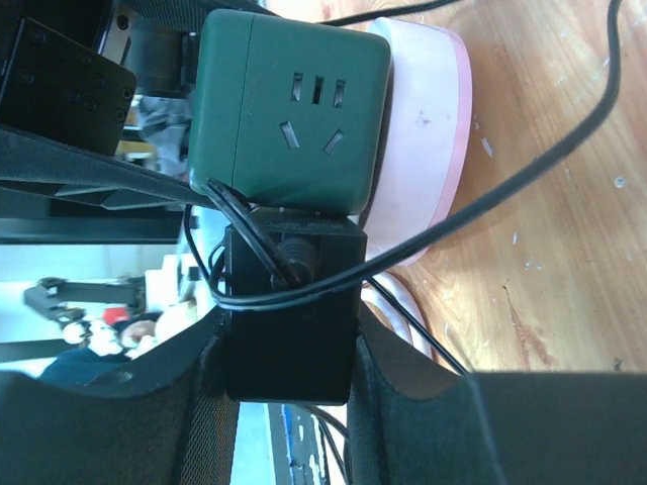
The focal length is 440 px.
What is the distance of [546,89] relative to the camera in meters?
0.15

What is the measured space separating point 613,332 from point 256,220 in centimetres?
10.6

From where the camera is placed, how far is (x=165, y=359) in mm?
77

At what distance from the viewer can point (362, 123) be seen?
0.426 feet

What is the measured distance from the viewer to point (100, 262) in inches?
159.42

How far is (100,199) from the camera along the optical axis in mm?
189

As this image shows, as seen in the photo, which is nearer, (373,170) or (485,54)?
(373,170)

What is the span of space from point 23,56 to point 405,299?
188mm

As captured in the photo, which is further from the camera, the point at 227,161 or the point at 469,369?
the point at 469,369

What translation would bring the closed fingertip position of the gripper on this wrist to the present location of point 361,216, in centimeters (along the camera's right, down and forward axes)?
(2.2, -2.7, 0.0)

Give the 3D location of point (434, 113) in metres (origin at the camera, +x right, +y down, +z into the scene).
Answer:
(0.036, -0.042, 0.141)

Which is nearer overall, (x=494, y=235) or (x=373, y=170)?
(x=373, y=170)

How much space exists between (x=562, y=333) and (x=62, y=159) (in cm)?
16.9

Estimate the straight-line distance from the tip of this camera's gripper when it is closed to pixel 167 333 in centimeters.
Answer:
85.3

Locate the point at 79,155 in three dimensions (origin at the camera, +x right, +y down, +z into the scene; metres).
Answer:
(-0.078, -0.028, 0.137)

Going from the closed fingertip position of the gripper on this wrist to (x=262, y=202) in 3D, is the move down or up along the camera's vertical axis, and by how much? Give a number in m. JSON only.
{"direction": "up", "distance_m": 0.031}

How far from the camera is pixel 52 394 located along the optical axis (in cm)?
3.3

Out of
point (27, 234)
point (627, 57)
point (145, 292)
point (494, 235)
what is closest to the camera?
point (627, 57)

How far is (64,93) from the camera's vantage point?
16.8cm

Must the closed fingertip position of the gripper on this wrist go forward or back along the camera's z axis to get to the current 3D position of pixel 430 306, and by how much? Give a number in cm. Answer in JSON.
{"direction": "forward", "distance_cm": 5.3}

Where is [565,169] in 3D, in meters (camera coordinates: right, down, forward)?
(0.077, -0.023, 0.139)

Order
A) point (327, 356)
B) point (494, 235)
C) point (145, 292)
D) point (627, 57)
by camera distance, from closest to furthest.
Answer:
point (327, 356), point (627, 57), point (494, 235), point (145, 292)

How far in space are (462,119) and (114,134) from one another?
0.15 m

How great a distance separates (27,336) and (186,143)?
3.58 meters

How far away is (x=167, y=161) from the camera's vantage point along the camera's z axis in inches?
35.80

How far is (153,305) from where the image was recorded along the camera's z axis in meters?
1.09

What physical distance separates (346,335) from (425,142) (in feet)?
0.24
